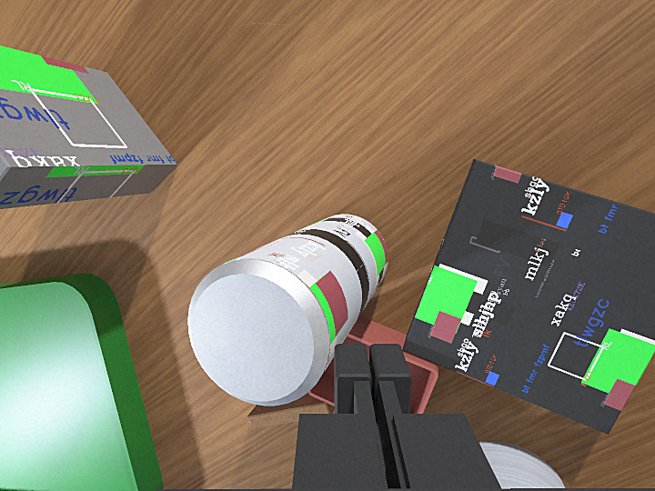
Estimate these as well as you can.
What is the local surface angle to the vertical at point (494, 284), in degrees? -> Roughly 90 degrees.
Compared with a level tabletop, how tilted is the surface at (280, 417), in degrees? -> Roughly 0 degrees.
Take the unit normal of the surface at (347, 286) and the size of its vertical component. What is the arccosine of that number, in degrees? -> Roughly 90 degrees.
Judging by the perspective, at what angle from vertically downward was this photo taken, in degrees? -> Roughly 20 degrees.
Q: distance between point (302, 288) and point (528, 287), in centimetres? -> Roughly 13.7 centimeters.
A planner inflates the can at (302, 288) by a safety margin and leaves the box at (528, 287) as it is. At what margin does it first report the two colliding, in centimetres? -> Roughly 2.4 centimeters.
